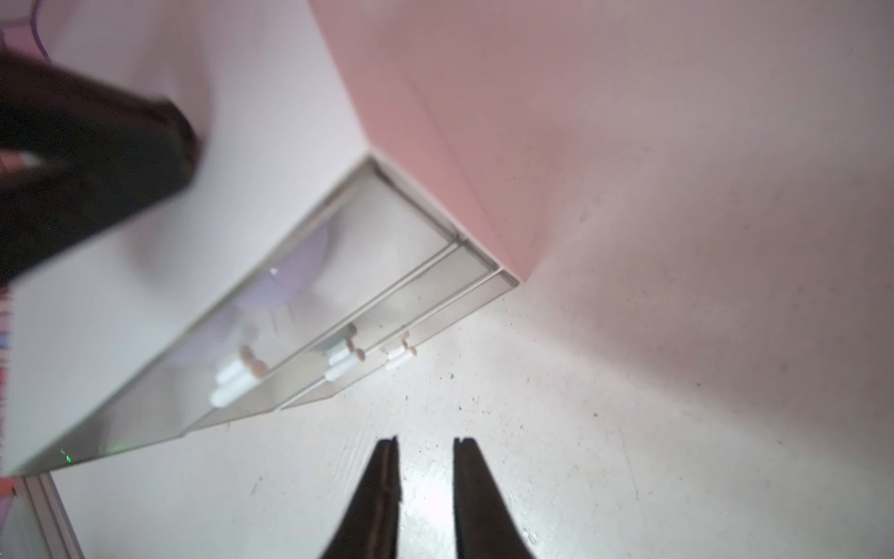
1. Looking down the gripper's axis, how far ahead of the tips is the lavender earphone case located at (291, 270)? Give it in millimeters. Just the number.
11
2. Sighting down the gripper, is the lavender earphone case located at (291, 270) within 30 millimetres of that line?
no
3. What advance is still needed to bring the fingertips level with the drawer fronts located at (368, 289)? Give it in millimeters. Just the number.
32
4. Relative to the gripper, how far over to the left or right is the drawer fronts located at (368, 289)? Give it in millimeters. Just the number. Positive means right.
-24
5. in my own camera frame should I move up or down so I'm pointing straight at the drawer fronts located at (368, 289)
up
